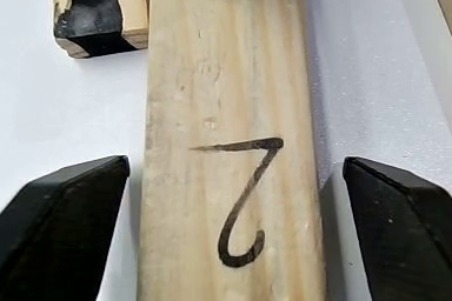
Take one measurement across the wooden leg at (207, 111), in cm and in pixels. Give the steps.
Physical span ~ 4.3 cm
Edges: (146, 111), (310, 111)
Apparent span = 310 - 146 = 164 px
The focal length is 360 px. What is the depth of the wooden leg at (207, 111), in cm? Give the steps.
Depth = focal length * physical span / apparent span = 360 * 4.3 / 164 = 9.4 cm
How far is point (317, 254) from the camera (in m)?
0.084
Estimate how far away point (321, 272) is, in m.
0.080
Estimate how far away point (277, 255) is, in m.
0.083
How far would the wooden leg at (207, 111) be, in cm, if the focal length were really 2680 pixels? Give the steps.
Depth = focal length * physical span / apparent span = 2680 * 4.3 / 164 = 70.3 cm
